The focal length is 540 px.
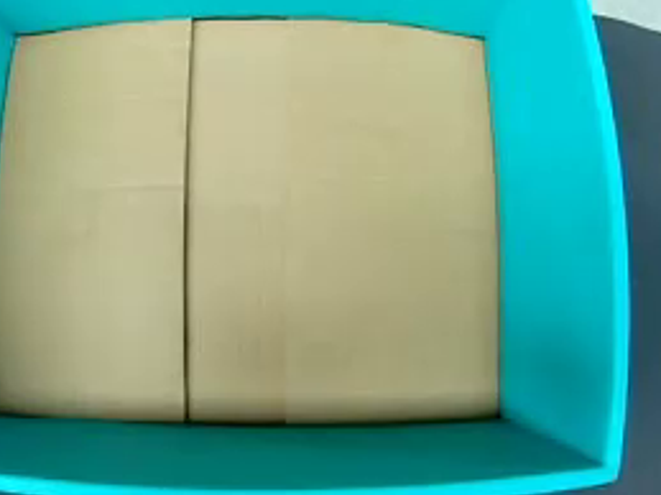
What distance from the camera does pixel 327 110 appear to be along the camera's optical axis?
0.36 m

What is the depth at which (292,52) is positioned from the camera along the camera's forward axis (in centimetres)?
36.1

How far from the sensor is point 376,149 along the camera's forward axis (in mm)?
359

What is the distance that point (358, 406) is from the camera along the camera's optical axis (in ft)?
1.10

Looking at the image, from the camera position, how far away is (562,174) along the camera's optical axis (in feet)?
0.90

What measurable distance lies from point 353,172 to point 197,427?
0.19m

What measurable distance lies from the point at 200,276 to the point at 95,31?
0.20 m

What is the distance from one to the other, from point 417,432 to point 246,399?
0.361 feet

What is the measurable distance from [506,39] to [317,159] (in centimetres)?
15.5

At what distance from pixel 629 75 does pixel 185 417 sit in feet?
1.44

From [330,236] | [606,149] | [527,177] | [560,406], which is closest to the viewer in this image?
[606,149]

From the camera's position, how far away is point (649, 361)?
1.202 ft

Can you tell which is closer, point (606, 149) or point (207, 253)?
point (606, 149)

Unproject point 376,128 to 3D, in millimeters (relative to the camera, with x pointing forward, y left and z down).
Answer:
(361, -32, -81)

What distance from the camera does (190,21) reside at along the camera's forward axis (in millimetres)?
354

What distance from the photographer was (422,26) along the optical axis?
37.1 centimetres

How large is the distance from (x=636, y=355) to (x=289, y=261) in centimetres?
27.5

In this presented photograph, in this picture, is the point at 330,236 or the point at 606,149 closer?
the point at 606,149

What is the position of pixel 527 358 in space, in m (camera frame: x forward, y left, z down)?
(0.312, -0.122, 0.065)

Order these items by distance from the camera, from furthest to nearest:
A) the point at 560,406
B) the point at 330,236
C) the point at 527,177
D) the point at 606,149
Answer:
1. the point at 330,236
2. the point at 527,177
3. the point at 560,406
4. the point at 606,149

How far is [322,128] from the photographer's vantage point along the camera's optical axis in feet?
1.17

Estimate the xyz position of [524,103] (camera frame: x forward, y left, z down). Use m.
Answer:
(0.318, -0.123, -0.092)
